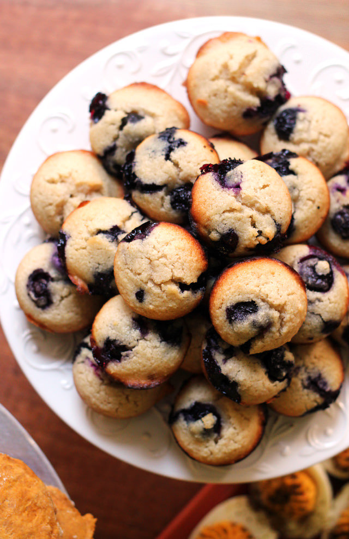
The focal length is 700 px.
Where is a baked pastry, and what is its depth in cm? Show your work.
Location: (241, 207)
Edge pixels: (194, 185), (287, 229)
Size in pixels = √((287 - 194)² + (229 - 185)²) = 103 px
Physical size ≈ 4.5 cm
Distance = focal length · physical size / size in pixels = 700 · 4.5 / 103 = 30.6 cm
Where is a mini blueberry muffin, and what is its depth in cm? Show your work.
Location: (236, 83)
Edge pixels: (223, 34), (249, 133)
Size in pixels = √((249 - 223)² + (133 - 34)²) = 102 px
Physical size ≈ 5.1 cm
Distance = focal length · physical size / size in pixels = 700 · 5.1 / 102 = 35.0 cm
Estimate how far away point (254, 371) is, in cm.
32.0
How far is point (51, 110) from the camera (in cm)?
37.6
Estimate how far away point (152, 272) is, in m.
0.306
